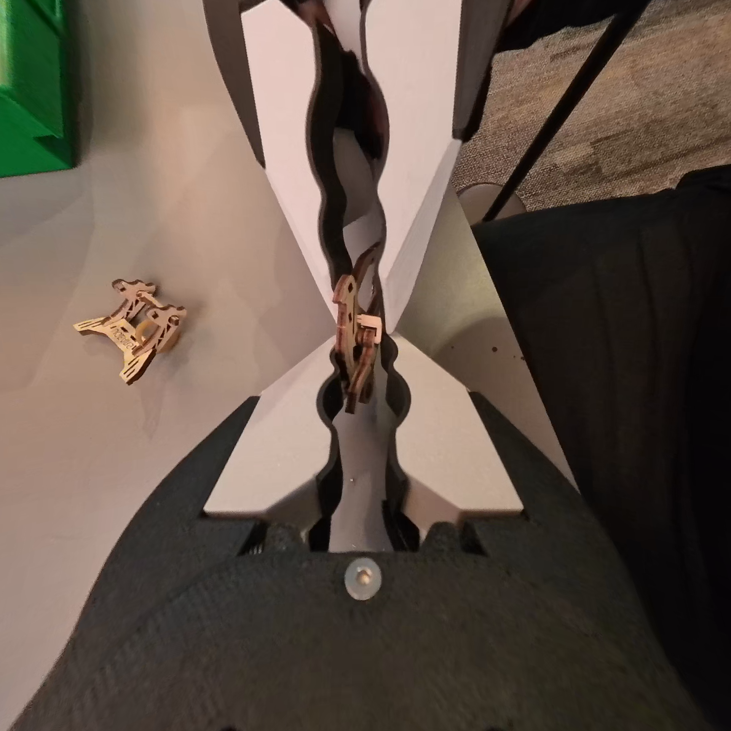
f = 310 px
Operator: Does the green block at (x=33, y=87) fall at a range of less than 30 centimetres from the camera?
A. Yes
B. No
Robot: A. Yes
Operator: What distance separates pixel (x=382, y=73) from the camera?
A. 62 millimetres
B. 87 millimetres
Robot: B. 87 millimetres
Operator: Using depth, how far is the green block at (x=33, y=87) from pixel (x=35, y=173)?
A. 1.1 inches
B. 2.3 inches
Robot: B. 2.3 inches
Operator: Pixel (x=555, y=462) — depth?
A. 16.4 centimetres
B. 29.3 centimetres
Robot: A. 16.4 centimetres
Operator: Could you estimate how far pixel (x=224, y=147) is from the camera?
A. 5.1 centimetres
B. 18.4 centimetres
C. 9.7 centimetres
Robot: B. 18.4 centimetres
